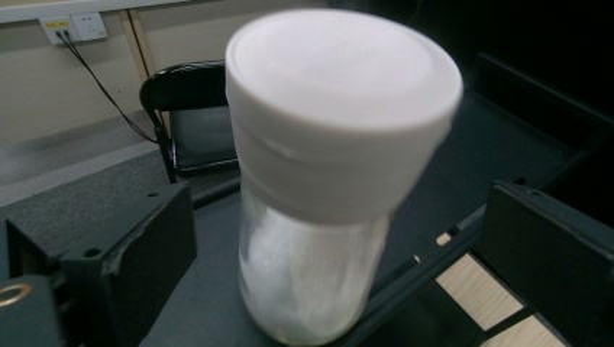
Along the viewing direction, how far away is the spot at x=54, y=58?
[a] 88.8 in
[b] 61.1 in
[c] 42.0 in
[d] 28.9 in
c

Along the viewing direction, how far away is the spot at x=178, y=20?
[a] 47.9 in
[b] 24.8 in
a

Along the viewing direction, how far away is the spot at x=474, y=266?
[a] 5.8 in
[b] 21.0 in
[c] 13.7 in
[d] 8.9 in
b

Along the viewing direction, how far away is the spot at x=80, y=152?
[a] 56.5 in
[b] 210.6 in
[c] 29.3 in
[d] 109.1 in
a

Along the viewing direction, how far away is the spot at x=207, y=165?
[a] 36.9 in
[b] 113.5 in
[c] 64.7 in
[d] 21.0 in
a

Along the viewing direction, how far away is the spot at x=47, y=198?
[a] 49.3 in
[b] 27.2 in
a

